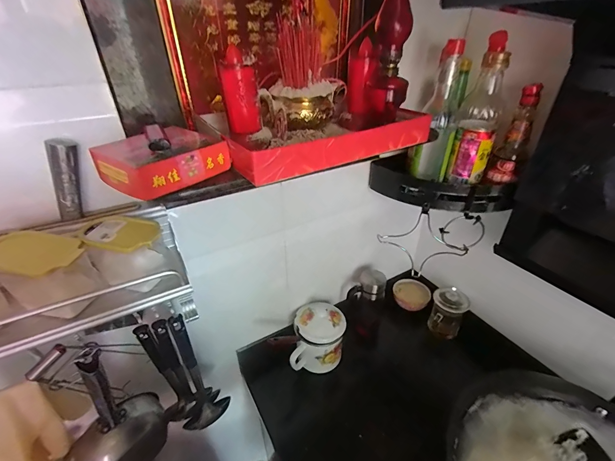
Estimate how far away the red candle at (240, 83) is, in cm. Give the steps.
Edges: (232, 43), (247, 134)
Actual span ~ 12.0 cm
Span in pixels = sqrt((247 - 232)**2 + (134 - 43)**2) = 92 px
Focal length ~ 310 px
Distance from the camera = focal length * actual span / span in pixels = 310 * 12.0 / 92 = 40.4 cm
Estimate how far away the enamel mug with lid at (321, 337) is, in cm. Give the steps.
Edges: (317, 301), (317, 374)
Actual span ~ 18.2 cm
Span in pixels = 374 - 301 = 73 px
Distance from the camera = focal length * actual span / span in pixels = 310 * 18.2 / 73 = 77.3 cm
